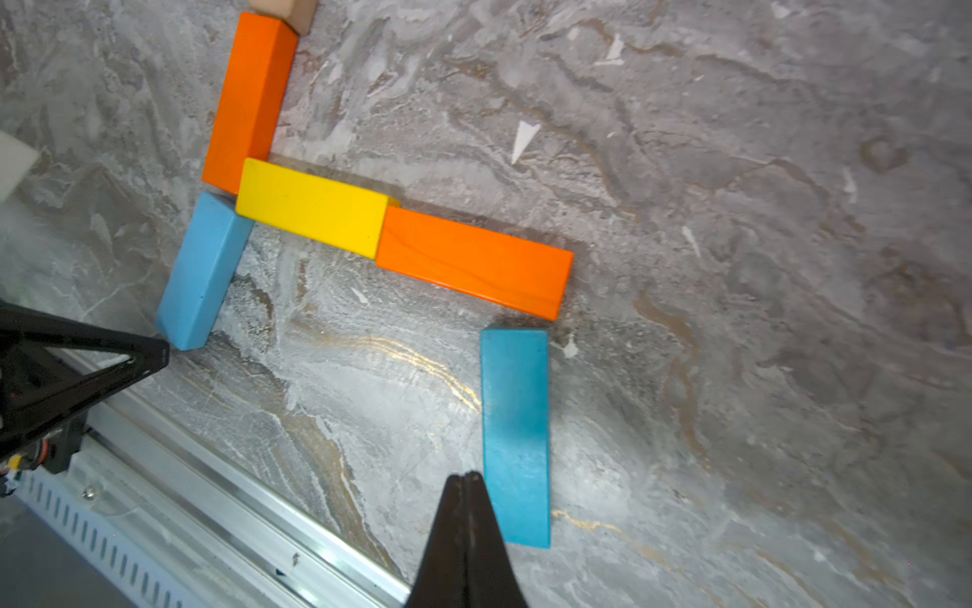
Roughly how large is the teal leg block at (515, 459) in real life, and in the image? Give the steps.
Physical size ~ 8.9 cm
Edge pixels: (514, 330), (517, 544)
Size in the image = sqrt((517 - 514)**2 + (544 - 330)**2) = 214 px
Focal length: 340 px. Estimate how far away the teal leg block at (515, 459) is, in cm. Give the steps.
Distance = focal length * physical size / size in the image = 340 * 8.9 / 214 = 14.1 cm
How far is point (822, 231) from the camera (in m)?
0.131
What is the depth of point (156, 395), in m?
0.231
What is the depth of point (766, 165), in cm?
13.5
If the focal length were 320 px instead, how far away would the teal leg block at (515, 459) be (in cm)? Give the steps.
Distance = focal length * physical size / size in the image = 320 * 8.9 / 214 = 13.3 cm
